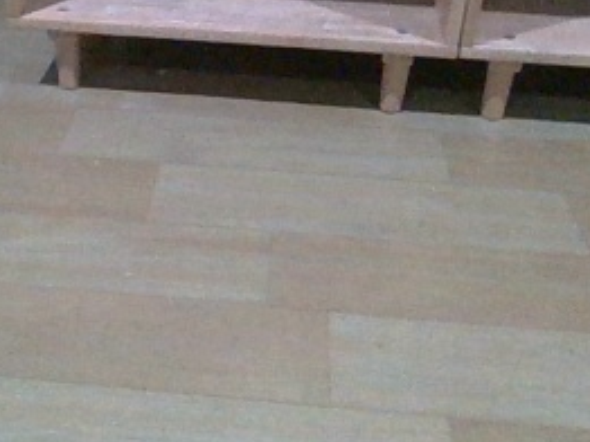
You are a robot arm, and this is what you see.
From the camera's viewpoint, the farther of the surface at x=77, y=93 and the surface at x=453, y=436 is the surface at x=77, y=93.
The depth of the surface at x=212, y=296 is 0.917m.
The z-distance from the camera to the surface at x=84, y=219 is 1.002m.
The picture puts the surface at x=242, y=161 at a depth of 1.123m.
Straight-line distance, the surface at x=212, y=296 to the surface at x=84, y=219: 0.192m.
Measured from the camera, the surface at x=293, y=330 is 0.889m away.
